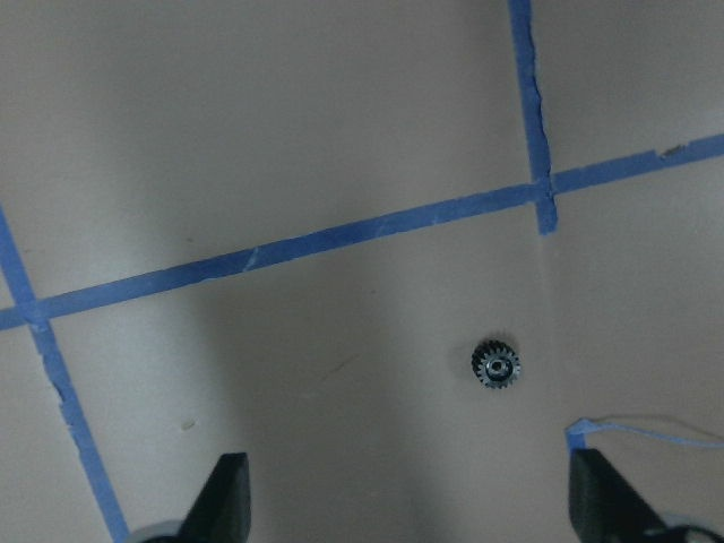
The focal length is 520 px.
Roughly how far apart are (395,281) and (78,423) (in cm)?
17.0

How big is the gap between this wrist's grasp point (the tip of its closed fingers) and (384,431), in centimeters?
11.0

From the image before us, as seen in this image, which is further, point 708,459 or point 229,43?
point 708,459

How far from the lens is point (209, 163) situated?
0.767 feet

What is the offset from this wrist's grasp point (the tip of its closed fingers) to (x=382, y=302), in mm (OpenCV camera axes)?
(-4, -43, 92)

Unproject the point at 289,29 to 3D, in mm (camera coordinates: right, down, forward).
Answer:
(-32, -104, 224)

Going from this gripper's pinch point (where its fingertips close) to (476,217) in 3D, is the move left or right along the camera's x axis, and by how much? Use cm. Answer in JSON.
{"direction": "right", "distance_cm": 4.0}

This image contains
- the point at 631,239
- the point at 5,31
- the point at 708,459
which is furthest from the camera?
the point at 708,459

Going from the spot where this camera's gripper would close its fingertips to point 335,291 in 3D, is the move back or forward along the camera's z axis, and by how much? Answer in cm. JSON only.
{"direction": "forward", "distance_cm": 9.0}

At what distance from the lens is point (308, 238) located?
0.799ft

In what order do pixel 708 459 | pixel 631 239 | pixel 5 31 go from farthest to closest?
pixel 708 459 > pixel 631 239 > pixel 5 31

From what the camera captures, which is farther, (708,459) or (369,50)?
(708,459)

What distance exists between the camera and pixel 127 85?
0.23 metres

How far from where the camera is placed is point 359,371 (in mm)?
260

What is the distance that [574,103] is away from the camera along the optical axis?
0.24 m

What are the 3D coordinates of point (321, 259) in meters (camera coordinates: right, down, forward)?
(-0.020, -0.007, 0.246)

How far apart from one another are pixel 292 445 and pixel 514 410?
11.5cm

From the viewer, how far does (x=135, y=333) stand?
9.79 inches

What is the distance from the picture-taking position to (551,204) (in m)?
0.25

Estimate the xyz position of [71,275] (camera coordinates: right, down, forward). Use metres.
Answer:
(-0.135, 0.001, 0.241)

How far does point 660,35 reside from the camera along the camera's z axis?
0.765ft

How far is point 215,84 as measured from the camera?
0.23m

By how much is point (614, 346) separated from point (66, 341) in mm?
268

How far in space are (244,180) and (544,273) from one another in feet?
0.49

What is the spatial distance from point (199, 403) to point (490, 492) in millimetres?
159

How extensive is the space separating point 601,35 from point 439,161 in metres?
0.09

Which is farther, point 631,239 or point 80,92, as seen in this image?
point 631,239
